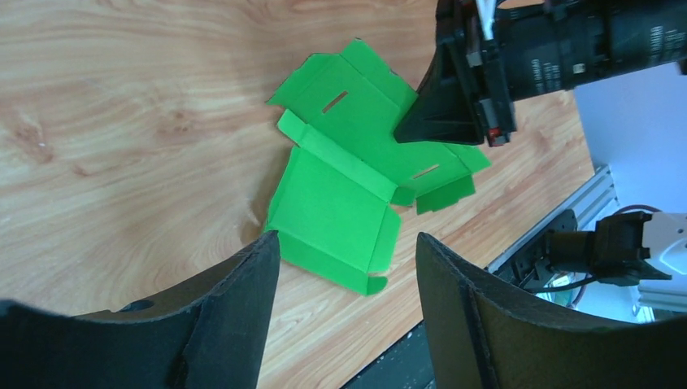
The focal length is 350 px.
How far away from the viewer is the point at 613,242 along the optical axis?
1.454 feet

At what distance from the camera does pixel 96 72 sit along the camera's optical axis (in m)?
0.25

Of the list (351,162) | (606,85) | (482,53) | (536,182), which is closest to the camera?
(482,53)

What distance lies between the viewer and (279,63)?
0.33m

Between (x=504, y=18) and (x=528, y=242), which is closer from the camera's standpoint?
(x=504, y=18)

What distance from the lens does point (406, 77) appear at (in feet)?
1.38

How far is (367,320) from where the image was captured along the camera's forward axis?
1.169ft

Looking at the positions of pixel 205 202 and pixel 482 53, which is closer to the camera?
pixel 482 53

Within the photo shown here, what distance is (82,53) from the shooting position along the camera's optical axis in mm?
248

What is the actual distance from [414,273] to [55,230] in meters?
0.32

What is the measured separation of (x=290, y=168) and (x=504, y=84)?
0.609 ft

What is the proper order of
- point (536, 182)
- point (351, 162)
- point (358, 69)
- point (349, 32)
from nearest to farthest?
point (358, 69) < point (351, 162) < point (349, 32) < point (536, 182)

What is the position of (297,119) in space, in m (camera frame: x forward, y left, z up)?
(0.326, 0.043, 0.069)

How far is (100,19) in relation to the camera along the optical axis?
256mm

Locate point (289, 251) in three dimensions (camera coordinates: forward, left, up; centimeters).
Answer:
(30.7, 4.7, -4.9)

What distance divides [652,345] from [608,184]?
2.743ft

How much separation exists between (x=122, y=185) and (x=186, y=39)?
12.8 cm

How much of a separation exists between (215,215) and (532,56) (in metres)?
0.26

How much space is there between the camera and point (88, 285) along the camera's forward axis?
237mm

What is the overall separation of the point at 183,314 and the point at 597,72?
0.848 feet

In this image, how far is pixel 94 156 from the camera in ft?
0.81

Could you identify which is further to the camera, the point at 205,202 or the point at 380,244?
the point at 380,244

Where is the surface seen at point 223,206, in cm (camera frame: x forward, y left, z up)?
(29.0, 9.9, -1.0)
